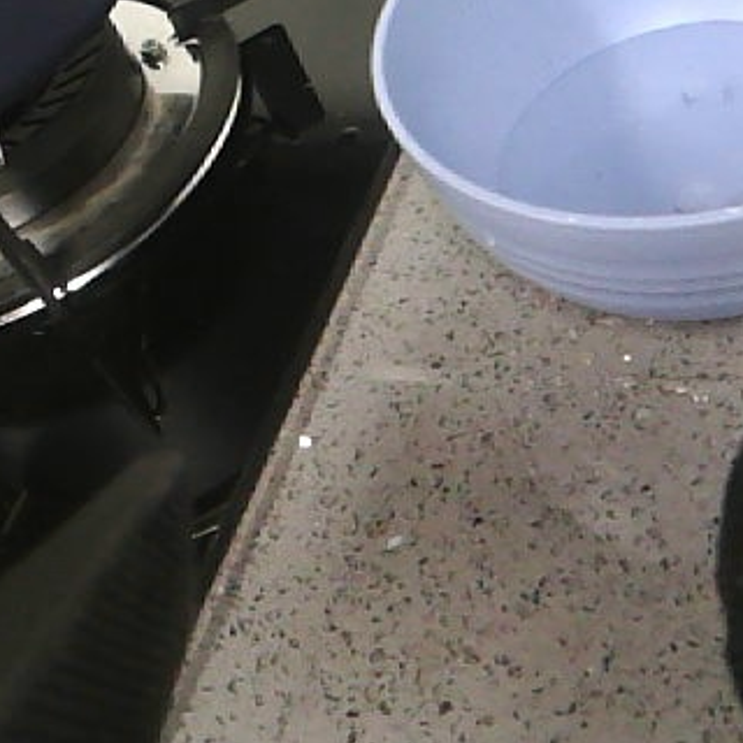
fingers to the bowl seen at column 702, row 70 how far -> 235 mm
